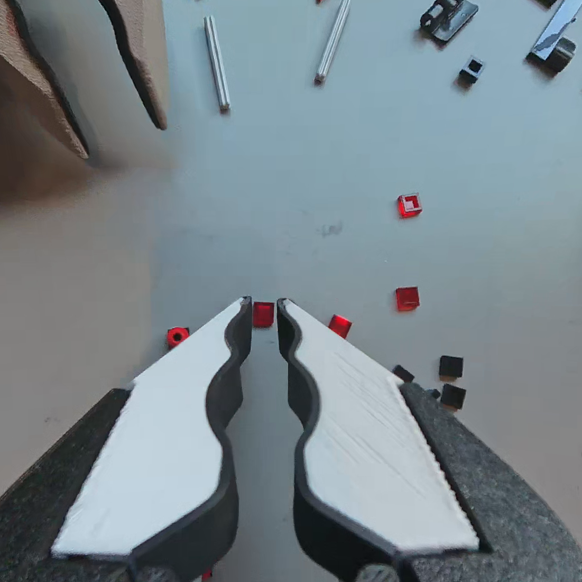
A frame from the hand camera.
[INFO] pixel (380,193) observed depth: 18.4cm
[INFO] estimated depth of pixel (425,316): 17.2cm
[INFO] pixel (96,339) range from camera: 15.4cm
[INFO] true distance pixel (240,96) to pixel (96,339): 11.4cm
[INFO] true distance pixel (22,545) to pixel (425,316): 15.1cm
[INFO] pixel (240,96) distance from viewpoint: 18.7cm
